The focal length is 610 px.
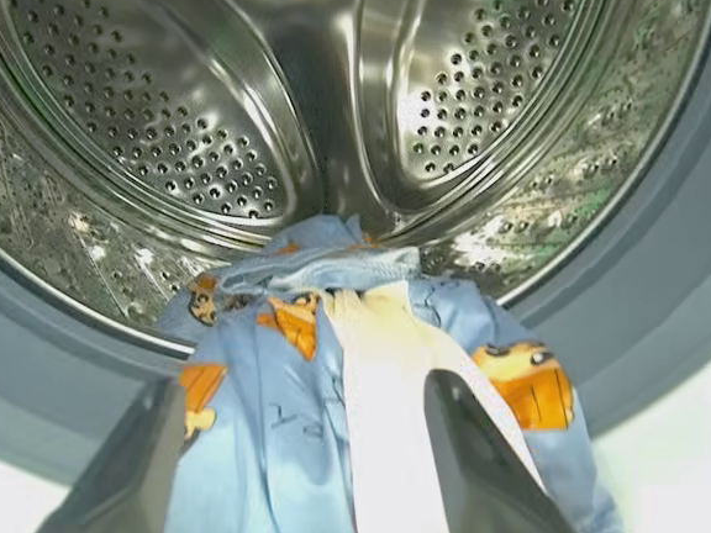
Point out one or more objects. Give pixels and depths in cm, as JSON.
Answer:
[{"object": "hanging clothes", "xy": [273, 496], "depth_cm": 18.2}, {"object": "steel drum", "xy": [273, 75], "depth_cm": 45.7}]

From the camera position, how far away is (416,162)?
0.507 m

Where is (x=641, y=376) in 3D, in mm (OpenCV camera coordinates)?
(89, 35, 193)

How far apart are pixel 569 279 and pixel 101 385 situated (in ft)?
0.589

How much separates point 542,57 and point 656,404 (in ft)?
1.121

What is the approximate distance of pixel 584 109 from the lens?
1.521 feet

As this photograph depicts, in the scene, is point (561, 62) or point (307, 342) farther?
point (561, 62)

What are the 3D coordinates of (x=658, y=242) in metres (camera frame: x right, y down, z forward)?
(0.097, -0.007, 0.199)

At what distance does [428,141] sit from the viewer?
0.501 metres

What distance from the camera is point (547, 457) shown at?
19.5cm

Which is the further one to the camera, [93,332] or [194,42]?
[194,42]

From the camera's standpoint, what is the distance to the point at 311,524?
17.9 centimetres

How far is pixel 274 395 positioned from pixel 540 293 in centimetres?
11.1

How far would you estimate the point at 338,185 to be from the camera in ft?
1.656

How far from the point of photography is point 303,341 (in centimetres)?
22.8

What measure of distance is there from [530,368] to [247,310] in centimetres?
11.3

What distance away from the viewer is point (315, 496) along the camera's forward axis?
181 mm

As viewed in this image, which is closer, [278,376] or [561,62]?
[278,376]
